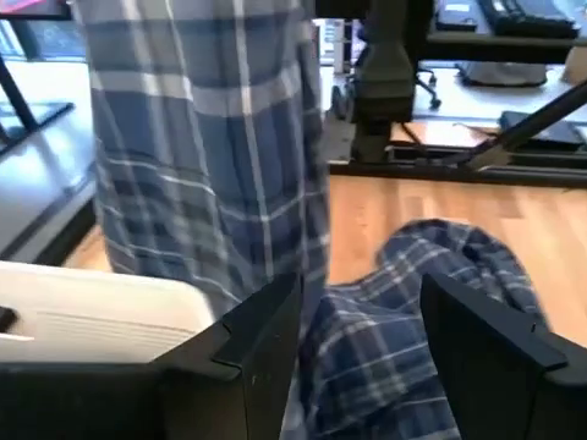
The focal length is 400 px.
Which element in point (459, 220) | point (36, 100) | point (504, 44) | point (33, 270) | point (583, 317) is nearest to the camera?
point (33, 270)

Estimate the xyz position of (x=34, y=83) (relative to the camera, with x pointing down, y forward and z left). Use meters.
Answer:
(-1.108, 3.312, 2.095)

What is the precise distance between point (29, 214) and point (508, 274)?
2.266 m

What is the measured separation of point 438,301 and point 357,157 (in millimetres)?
533

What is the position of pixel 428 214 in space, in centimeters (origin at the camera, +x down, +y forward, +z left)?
(-0.8, 53.9, -18.7)

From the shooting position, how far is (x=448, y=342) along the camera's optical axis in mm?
81

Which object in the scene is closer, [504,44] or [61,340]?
[61,340]

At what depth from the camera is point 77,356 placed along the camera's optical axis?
0.675 feet

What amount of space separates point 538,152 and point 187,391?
2.348 feet

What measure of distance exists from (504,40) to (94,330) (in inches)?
38.68

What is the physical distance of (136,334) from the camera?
185 millimetres

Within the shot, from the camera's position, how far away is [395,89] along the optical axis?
1.660 feet

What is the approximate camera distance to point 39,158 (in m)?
2.487

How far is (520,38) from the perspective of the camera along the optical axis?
852mm

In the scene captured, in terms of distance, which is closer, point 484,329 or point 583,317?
point 484,329

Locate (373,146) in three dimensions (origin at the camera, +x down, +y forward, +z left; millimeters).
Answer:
(-109, 582, -119)

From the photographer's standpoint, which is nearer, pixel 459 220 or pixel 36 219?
pixel 459 220

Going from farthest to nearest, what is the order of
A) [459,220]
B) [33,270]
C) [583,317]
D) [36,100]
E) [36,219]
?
[36,100], [36,219], [459,220], [583,317], [33,270]

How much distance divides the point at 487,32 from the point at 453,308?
39.04 inches

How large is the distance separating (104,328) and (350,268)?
32.1cm

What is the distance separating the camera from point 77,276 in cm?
17.2

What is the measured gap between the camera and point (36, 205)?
210.3 cm

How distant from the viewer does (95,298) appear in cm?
17.7
